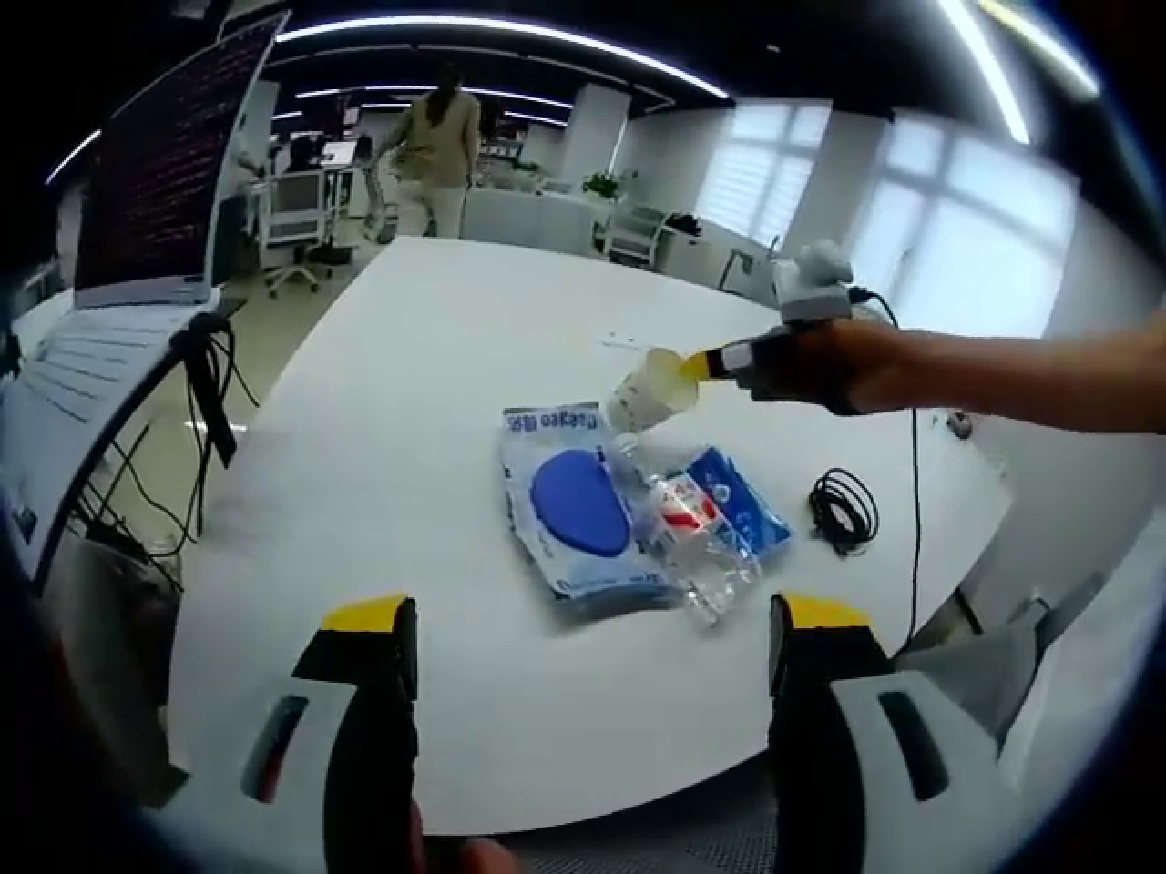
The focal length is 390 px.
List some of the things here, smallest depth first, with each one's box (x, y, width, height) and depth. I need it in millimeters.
1. clear plastic bottle: [614, 435, 146, 190]; 278 mm
2. blue oval case: [530, 450, 100, 107]; 321 mm
3. blue white plastic package: [501, 402, 177, 206]; 346 mm
4. blue snack bag: [685, 446, 108, 115]; 346 mm
5. coiled black cable: [807, 468, 73, 89]; 431 mm
6. office chair: [603, 204, 62, 65]; 3165 mm
7. green potted plant: [581, 173, 38, 27]; 3191 mm

